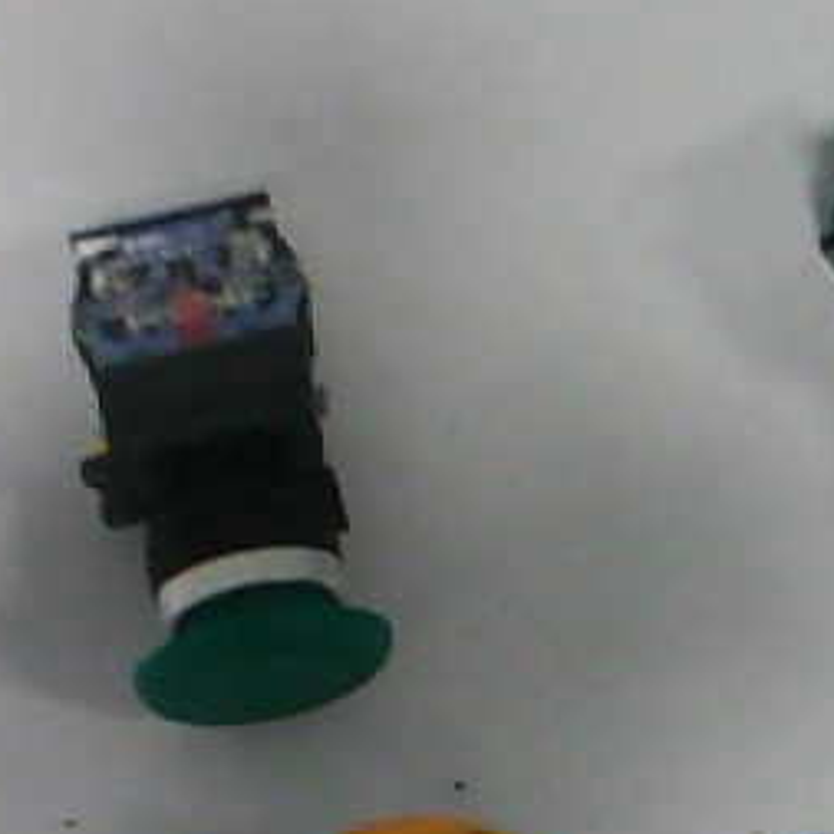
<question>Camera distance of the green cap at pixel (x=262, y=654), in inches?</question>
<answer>9.1 in</answer>
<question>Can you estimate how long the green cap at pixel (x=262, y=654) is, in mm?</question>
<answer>38 mm</answer>
